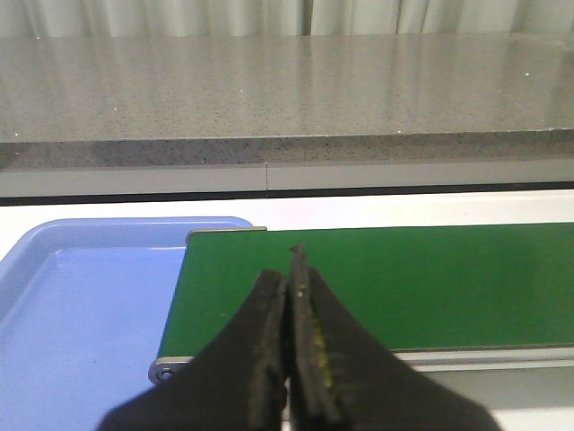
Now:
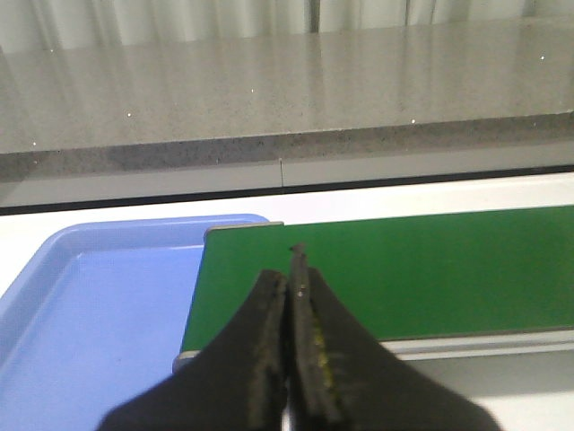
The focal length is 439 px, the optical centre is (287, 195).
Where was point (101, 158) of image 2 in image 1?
[85, 153]
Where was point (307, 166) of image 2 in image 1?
[292, 171]
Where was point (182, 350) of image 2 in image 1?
[159, 355]
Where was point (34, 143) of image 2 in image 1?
[16, 133]
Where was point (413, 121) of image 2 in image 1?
[399, 131]
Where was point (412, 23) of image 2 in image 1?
[402, 32]
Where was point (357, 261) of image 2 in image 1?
[338, 271]
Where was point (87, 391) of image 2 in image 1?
[61, 391]
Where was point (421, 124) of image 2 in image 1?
[406, 135]
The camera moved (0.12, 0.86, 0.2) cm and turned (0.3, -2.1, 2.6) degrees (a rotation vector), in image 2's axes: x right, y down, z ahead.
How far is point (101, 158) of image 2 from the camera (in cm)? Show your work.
In image 1: (85, 153)
Lens distortion: small
Corrected for the turn = (85, 153) rotated by (-0.3, 2.1, -2.6) degrees = (103, 165)
Disparity in y = 165 − 158 = 7 px, too small to triangulate
Depth ≈ 58.2 cm
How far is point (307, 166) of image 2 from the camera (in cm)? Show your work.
In image 1: (292, 171)
Lens distortion: small
Corrected for the turn = (292, 171) rotated by (-0.3, 2.1, -2.6) degrees = (307, 173)
Disparity in y = 173 − 166 = 7 px, too small to triangulate
Depth ≈ 60.2 cm
